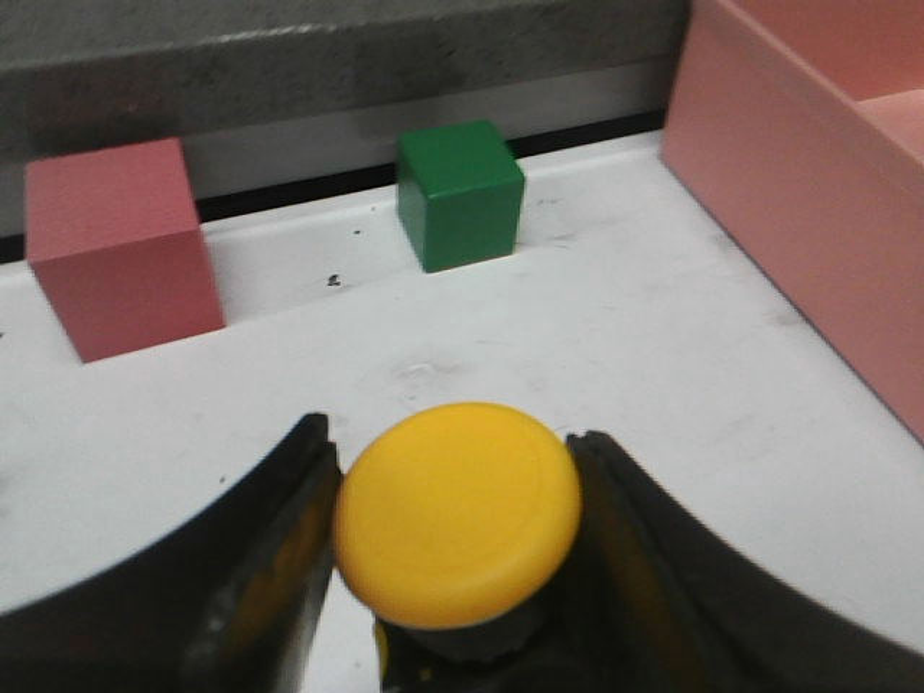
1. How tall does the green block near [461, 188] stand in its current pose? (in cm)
approximately 4.9 cm
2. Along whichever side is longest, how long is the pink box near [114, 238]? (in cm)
approximately 8.2 cm
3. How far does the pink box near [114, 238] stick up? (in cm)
approximately 6.2 cm
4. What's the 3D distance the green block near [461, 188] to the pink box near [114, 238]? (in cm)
approximately 14.1 cm
